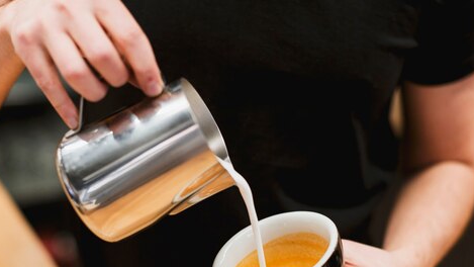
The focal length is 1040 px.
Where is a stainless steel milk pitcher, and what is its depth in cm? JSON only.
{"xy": [144, 163], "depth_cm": 68.6}
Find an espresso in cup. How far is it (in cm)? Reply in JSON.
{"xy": [286, 258], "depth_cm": 77.2}
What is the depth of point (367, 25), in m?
0.851
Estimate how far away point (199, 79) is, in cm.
84.0
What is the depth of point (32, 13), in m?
0.675
